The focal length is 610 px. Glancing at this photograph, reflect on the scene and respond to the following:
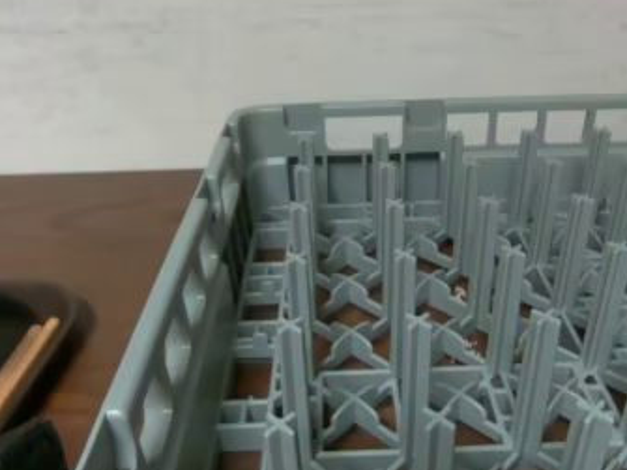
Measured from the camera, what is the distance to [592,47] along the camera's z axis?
537 millimetres

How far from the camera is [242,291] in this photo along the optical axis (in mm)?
399

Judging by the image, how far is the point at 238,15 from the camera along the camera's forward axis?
54.5 cm

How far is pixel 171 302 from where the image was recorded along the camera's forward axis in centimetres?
26.2

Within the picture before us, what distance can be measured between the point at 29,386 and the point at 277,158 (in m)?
0.233

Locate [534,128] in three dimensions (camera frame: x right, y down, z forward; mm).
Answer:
(173, -83, 464)

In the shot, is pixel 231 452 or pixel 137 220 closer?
pixel 231 452

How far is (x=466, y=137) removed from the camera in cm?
48.3

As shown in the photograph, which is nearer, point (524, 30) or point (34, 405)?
point (34, 405)

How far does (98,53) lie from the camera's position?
569 mm

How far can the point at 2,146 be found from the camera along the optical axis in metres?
0.621

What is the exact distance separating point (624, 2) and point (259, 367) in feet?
1.457

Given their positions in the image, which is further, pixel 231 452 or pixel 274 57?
pixel 274 57

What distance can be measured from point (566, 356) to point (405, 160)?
0.197m

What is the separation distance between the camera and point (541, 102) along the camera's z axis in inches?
17.38

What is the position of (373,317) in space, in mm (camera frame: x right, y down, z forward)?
(39, 52, 383)

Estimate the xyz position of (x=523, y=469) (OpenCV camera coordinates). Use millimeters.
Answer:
(99, 110, 277)

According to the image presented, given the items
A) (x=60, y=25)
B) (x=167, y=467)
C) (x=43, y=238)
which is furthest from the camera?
(x=60, y=25)

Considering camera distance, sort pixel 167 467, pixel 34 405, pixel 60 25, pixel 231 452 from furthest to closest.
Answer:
pixel 60 25 → pixel 34 405 → pixel 231 452 → pixel 167 467

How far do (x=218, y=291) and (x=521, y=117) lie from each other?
11.78 inches

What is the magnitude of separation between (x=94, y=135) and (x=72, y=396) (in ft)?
1.076

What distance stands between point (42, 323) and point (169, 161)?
249 mm

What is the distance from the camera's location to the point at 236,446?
0.303 metres
